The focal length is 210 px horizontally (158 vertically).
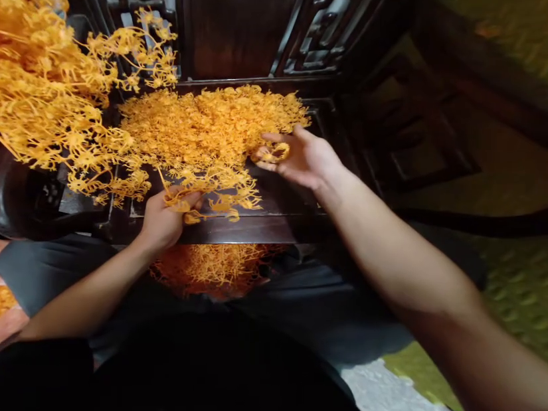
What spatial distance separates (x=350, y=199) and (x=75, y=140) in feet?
1.115

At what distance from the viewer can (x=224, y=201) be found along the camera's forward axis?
0.957 ft

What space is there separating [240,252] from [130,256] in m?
0.377

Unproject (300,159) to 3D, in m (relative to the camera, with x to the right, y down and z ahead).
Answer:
(0.036, -0.094, 0.368)

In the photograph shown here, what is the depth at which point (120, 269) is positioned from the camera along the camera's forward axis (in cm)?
22.2

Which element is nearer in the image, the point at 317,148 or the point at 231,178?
the point at 231,178

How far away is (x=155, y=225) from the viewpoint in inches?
9.39

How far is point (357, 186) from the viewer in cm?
34.6

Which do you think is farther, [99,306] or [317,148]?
[317,148]

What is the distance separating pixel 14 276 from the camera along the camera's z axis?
195mm

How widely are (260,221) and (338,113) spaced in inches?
16.28

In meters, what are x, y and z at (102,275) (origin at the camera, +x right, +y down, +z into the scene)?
(-0.210, 0.124, 0.212)

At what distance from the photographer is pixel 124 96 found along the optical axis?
41.8 cm

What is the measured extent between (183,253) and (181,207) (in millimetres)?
366

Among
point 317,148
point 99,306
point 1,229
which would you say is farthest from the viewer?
point 317,148

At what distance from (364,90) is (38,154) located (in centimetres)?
63.3

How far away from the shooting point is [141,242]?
0.233 m

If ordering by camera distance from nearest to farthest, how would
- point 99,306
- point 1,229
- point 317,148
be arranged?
1. point 1,229
2. point 99,306
3. point 317,148

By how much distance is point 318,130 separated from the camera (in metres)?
0.612

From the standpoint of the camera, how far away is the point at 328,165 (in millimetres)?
347

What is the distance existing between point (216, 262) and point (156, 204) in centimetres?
36.5

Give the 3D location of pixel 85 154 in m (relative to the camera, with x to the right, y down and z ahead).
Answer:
(-0.160, -0.060, 0.137)
